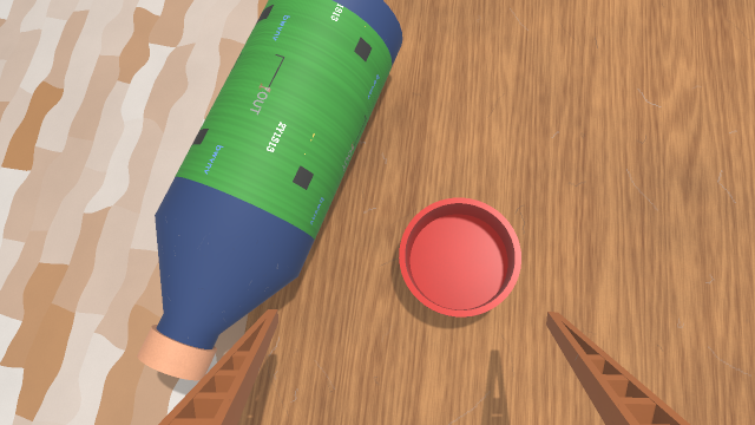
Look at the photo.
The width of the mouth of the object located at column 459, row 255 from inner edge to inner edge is 0.051 meters.
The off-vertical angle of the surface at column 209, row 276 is 52°.
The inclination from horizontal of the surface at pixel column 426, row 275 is 0°.
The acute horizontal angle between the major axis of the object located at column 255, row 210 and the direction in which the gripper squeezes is 68°.
